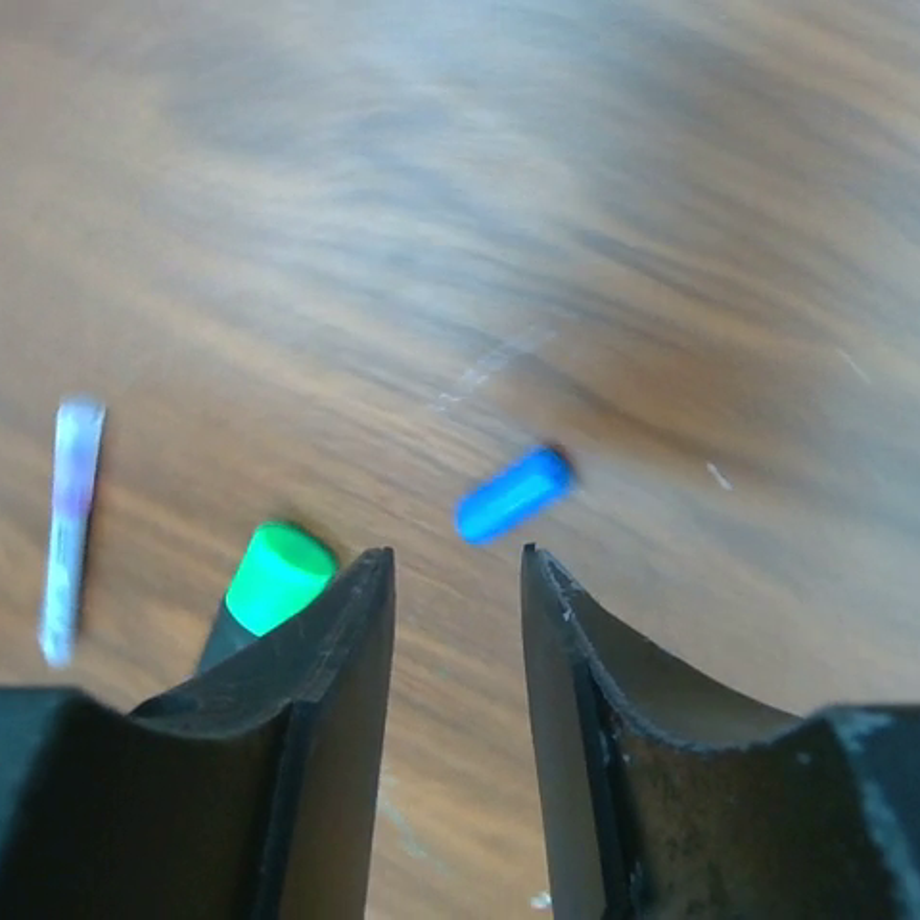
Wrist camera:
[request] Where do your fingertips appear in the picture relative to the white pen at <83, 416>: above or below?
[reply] Below
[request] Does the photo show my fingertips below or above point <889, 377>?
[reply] Below
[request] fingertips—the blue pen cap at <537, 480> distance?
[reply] 4.4 centimetres
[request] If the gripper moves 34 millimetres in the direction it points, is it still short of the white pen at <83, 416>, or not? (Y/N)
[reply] Y
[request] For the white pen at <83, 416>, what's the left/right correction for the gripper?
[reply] Left: 11.7 centimetres
